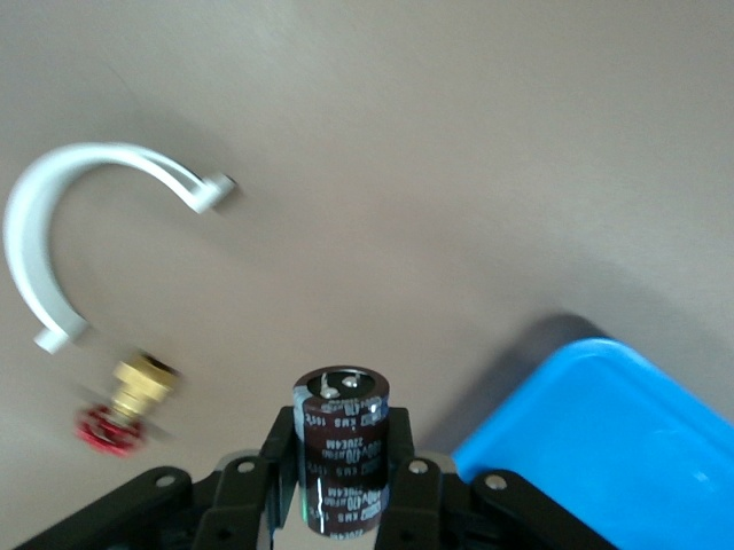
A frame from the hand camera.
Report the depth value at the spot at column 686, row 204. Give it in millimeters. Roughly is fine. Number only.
301
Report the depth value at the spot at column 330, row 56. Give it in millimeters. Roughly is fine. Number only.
287
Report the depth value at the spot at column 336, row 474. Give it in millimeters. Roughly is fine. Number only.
130
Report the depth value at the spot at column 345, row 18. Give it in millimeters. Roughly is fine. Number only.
280
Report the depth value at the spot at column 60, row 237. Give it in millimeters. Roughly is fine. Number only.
337
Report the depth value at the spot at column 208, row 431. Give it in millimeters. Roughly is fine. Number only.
382
